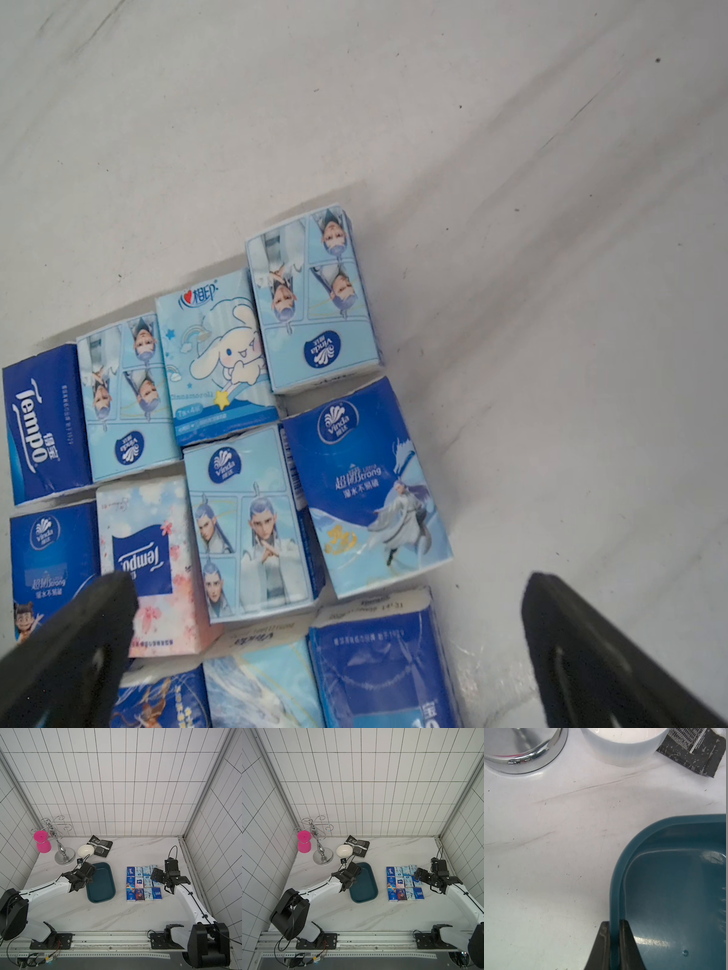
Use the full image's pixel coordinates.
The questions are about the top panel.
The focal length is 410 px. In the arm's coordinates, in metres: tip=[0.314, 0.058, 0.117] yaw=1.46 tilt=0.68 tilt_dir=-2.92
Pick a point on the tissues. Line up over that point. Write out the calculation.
Tissues: pixel (241, 402)
Going straight down, the gripper lands at: (376, 530)
Offset right in the image ≈ -0.063 m
Offset up in the image ≈ 0.049 m
Image right, in the arm's axes = (cos(yaw), sin(yaw)) = (cos(1.46), sin(1.46)) = (0.111, 0.994)
Image up, in the arm's axes = (-sin(yaw), cos(yaw)) = (-0.994, 0.111)
Move = offset right × image right + offset up × image up = -0.063 × (0.111, 0.994) + 0.049 × (-0.994, 0.111) = (-0.056, -0.057) m
Target = tip + move = (0.314, 0.058) + (-0.056, -0.057) = (0.258, 0.001) m
Distance to move = √((-0.056)² + (-0.057)²) = 0.080 m
Lined up to begin with (within 0.02 m)? 0.080 ≥ 0.02, so no
